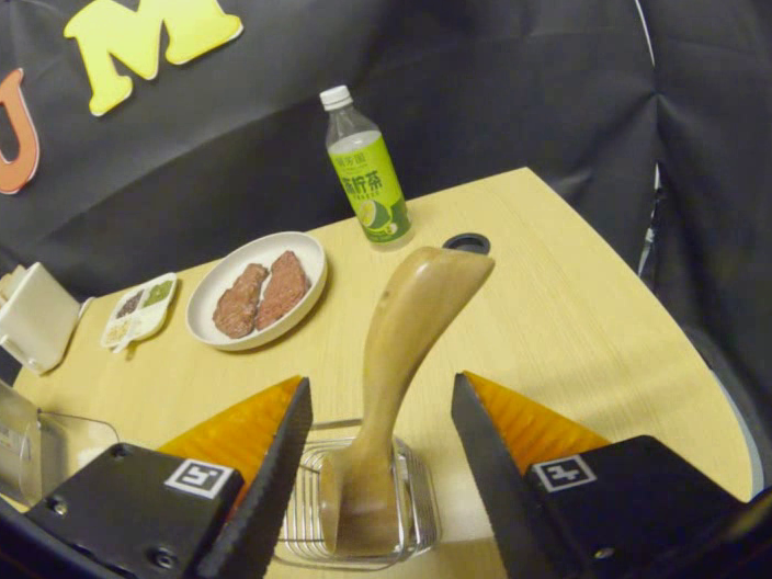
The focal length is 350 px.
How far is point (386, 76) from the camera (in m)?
0.509
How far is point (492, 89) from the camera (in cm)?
52.2
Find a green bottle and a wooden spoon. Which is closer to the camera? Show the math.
Green bottle: at (356, 150), depth ~ 34.4 cm
Wooden spoon: at (362, 476), depth ~ 11.0 cm
Comparison: 11.0 < 34.4
Closer: wooden spoon
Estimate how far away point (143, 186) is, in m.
0.575
